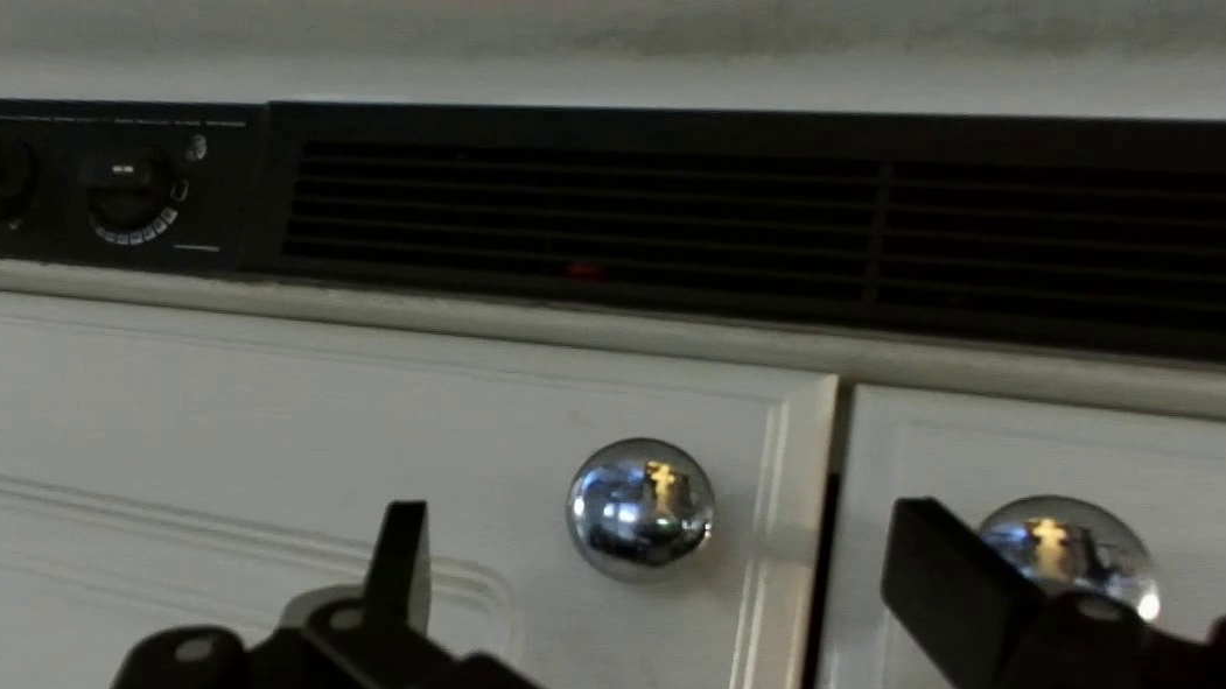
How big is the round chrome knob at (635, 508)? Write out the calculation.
Physical size ≈ 3.2 cm
Opposite edges: (578, 548), (698, 465)
Apparent size = sqrt((698 - 578)^2 + (548 - 465)^2) = 146 px
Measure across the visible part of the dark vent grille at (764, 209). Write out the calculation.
Physical size ≈ 3.4 cm
Opposite edges: (762, 298), (766, 157)
Apparent size = sqrt((766 - 762)^2 + (298 - 157)^2) = 141 px
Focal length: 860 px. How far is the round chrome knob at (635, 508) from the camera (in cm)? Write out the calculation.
Depth = focal length * physical size / apparent size = 860 * 3.2 / 146 = 18.8 cm
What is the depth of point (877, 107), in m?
0.199
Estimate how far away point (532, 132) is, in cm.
22.1
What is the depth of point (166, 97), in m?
0.258
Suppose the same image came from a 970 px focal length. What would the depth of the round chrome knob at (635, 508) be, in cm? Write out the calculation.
Depth = focal length * physical size / apparent size = 970 * 3.2 / 146 = 21.3 cm
